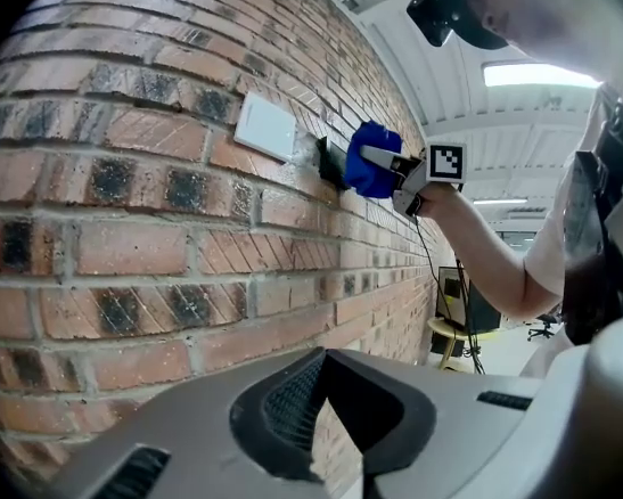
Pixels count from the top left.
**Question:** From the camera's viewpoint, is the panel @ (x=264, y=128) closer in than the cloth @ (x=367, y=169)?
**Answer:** yes

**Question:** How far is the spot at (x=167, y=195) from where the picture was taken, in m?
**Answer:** Looks like 0.145 meters.

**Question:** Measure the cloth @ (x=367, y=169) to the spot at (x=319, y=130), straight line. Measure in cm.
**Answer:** Straight line: 12.3 centimeters.

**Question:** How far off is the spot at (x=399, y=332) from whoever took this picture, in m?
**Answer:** Somewhere near 0.669 meters.

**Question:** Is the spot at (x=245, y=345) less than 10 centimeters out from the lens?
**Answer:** no

